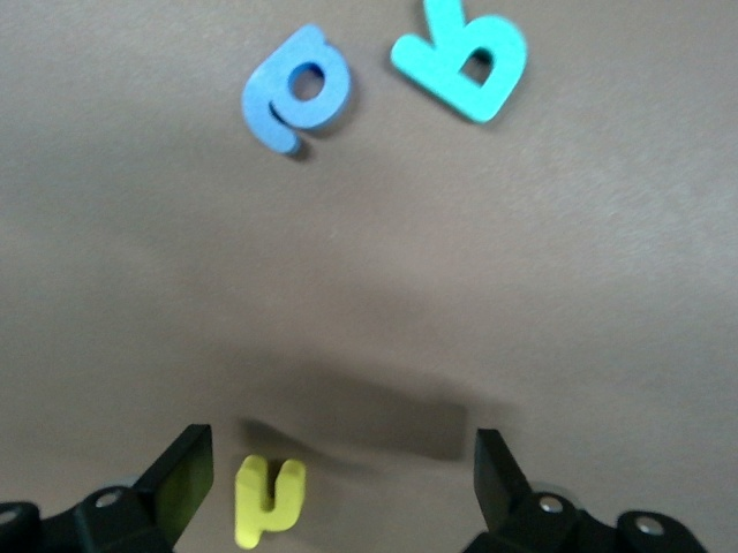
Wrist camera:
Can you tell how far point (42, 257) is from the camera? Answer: Approximately 15 cm
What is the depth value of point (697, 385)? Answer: Approximately 14 cm
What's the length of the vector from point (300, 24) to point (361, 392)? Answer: Approximately 12 cm
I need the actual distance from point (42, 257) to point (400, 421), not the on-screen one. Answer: Approximately 14 cm
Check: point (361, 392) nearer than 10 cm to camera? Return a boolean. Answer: False
